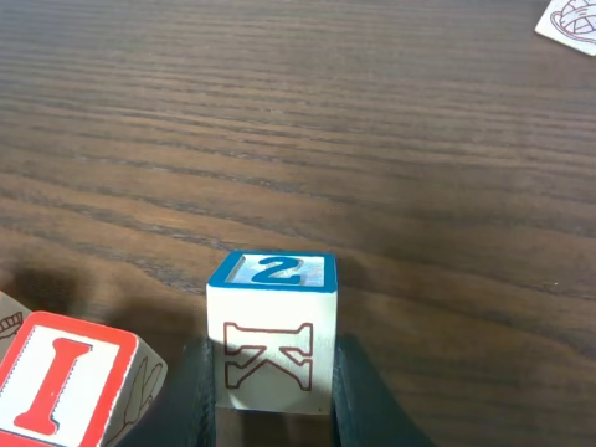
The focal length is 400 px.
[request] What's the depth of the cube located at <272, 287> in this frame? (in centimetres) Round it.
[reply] 9
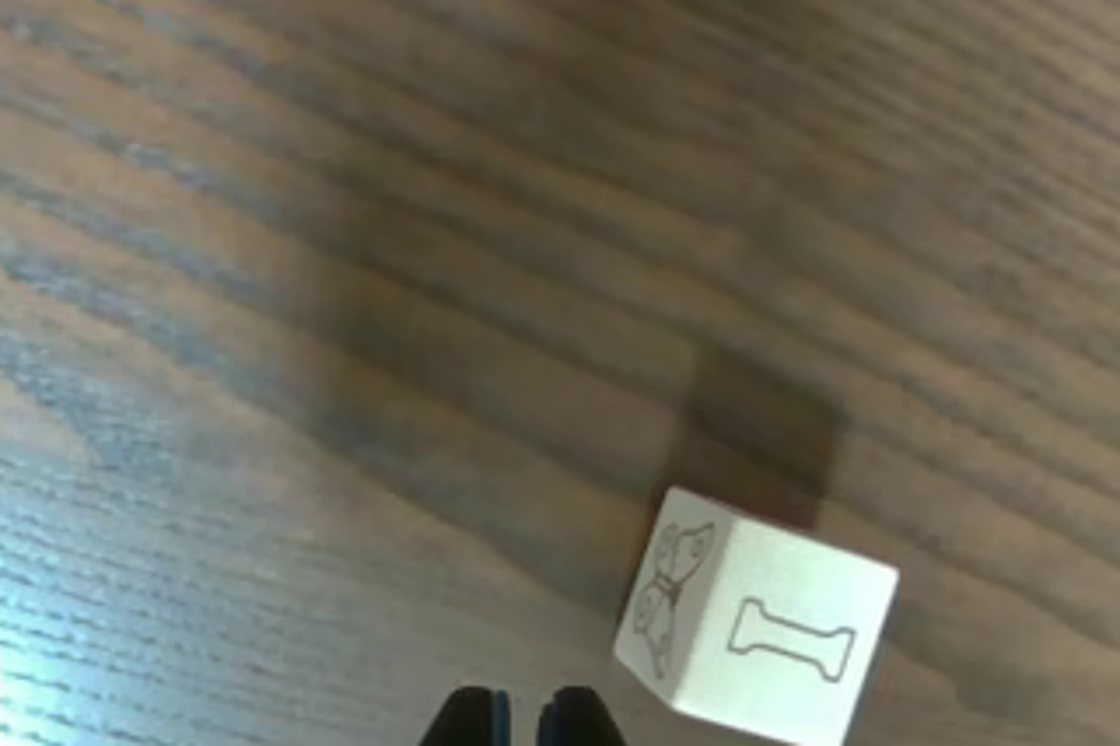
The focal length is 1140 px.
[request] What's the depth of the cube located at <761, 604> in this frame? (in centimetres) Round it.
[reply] 17
